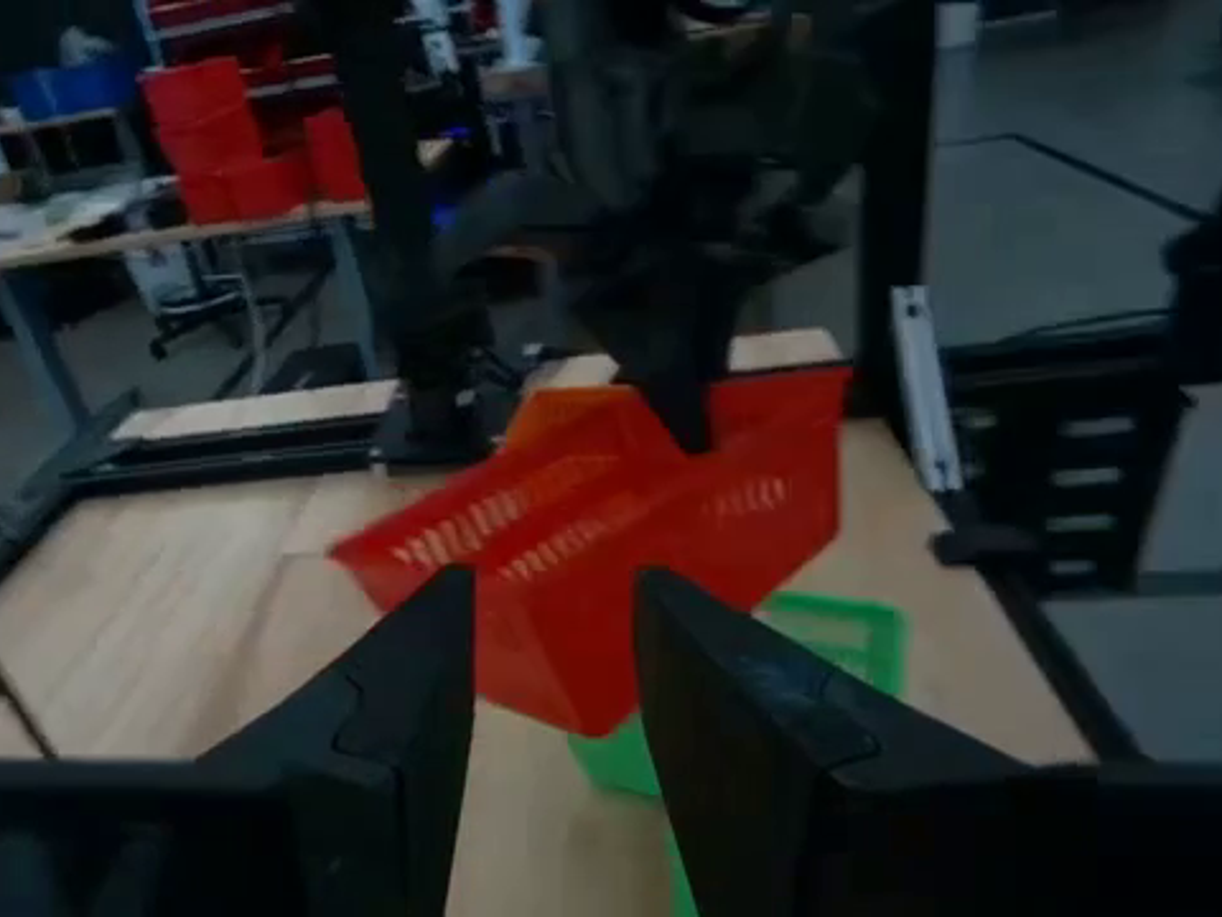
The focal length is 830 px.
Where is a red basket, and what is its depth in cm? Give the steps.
Position in the image: (189, 90)
Opposite edges: (148, 104), (243, 83)
Size in the image = sqrt((243 - 148)^2 + (104 - 83)^2) = 97 px
Physical size ≈ 24.3 cm
Distance from the camera = focal length * physical size / size in the image = 830 * 24.3 / 97 = 207.9 cm
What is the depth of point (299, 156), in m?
2.16
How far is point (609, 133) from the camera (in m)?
0.30
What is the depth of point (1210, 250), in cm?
59.6
